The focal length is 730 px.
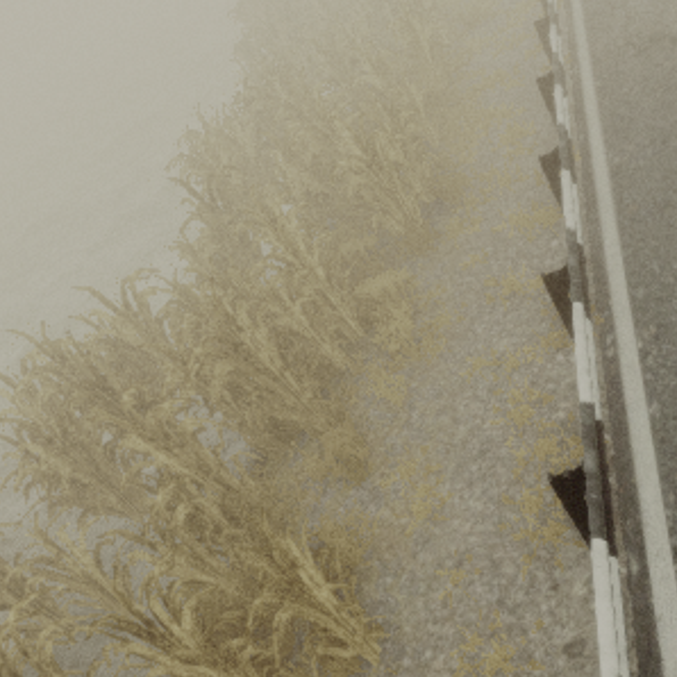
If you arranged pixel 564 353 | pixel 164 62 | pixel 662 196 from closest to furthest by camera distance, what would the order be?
1. pixel 564 353
2. pixel 662 196
3. pixel 164 62

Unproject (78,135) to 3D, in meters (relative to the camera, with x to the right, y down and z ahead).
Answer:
(-9.33, -7.57, 27.05)

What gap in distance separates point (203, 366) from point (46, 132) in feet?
87.6

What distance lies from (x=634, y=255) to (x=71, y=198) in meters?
17.7

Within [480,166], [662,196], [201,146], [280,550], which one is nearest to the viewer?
[280,550]

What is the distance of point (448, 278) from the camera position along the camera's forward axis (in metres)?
8.56

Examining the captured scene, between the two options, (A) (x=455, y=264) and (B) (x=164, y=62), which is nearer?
(A) (x=455, y=264)

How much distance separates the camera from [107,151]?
23.1 meters

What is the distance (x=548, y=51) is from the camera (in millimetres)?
10523

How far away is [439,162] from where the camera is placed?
1041 centimetres

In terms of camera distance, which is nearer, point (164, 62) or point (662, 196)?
point (662, 196)

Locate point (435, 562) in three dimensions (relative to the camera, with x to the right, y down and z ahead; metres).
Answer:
(0.81, 1.71, 6.08)

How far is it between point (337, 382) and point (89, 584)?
9.70ft

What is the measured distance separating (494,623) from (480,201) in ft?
18.1

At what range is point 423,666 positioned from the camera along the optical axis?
557cm

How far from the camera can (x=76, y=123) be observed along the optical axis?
94.5ft

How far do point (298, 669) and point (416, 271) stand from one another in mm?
4579

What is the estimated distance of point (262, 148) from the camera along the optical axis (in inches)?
541

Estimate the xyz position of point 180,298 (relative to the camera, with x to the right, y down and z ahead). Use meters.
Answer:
(-1.98, -0.59, 9.82)

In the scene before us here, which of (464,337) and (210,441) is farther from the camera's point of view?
(210,441)

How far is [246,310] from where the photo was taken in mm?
8322

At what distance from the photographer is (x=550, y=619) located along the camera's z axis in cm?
525
